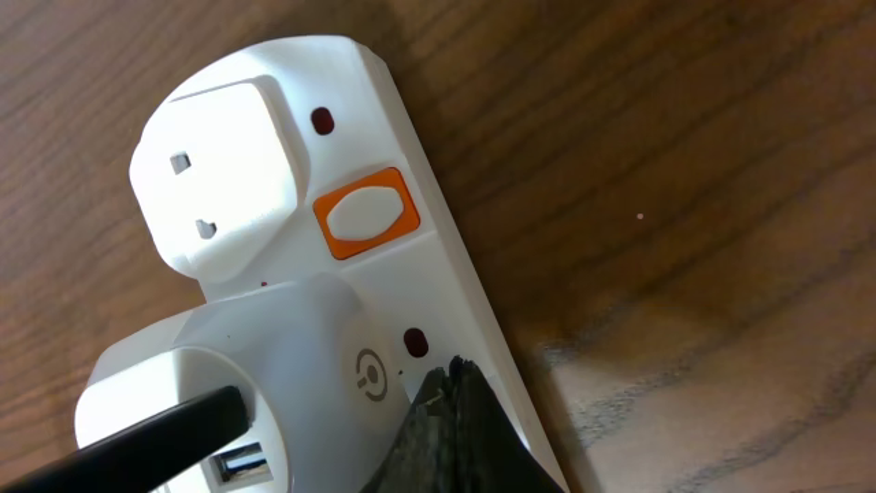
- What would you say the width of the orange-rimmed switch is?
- Around 0.8 inches, I'd say.
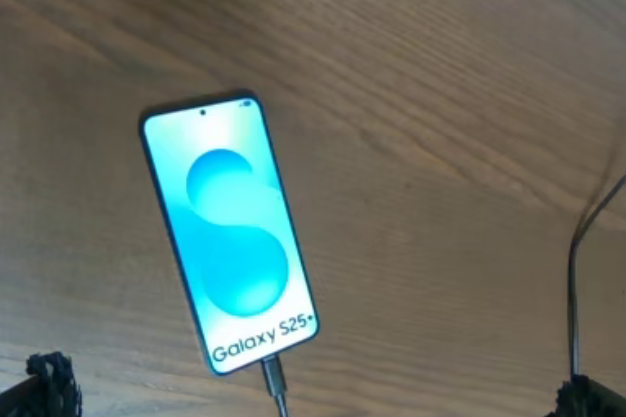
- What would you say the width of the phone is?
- Around 2.8 inches, I'd say.
